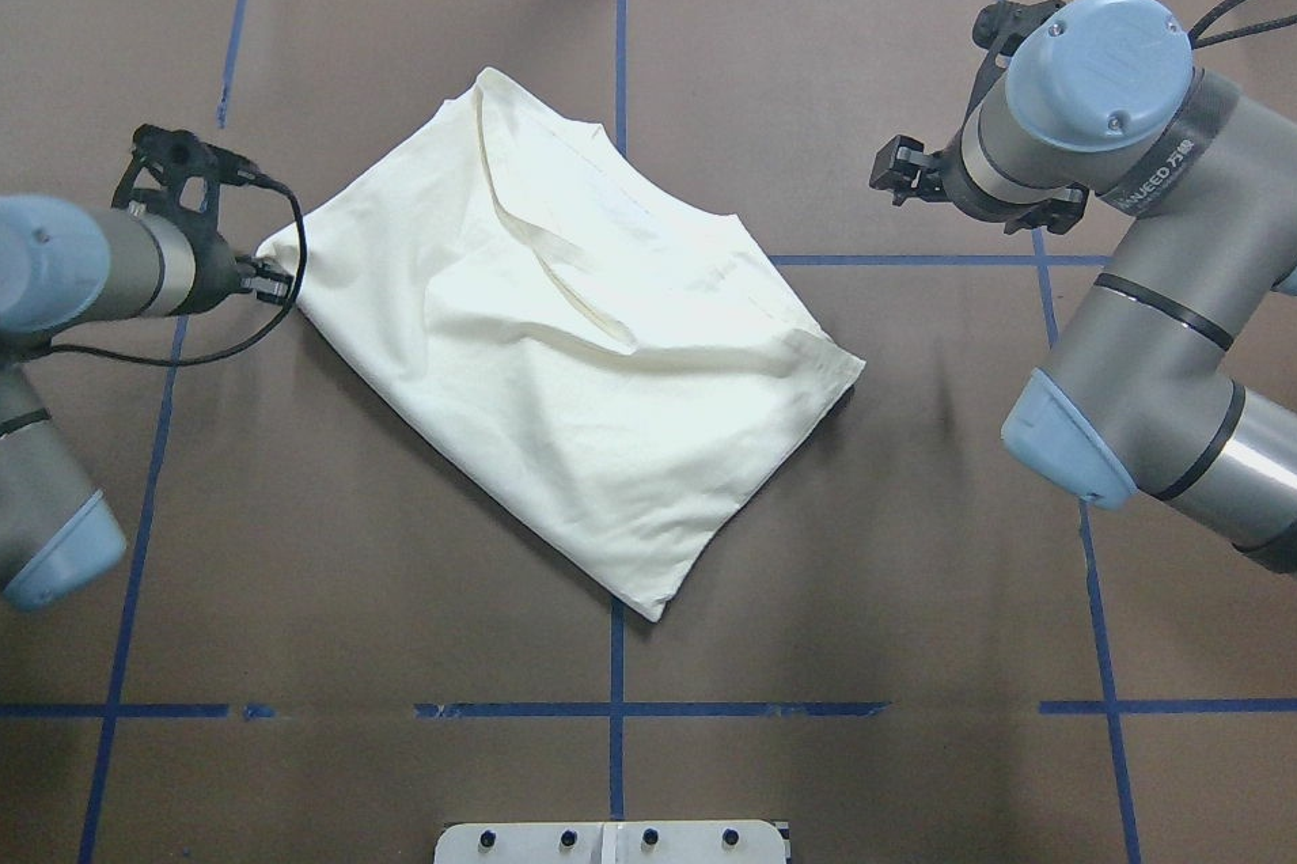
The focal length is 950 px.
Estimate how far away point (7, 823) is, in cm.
71.9
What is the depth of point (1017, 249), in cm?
90.4
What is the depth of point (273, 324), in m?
0.866
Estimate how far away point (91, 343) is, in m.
0.860
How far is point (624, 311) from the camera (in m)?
0.858
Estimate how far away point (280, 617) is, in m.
0.781
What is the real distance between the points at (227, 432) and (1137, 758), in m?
0.797
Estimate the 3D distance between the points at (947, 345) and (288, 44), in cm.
72.3
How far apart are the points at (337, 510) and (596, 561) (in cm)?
23.0
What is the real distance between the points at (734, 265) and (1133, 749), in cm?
51.9
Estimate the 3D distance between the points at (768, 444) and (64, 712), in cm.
60.4
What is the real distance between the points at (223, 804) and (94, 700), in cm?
13.7
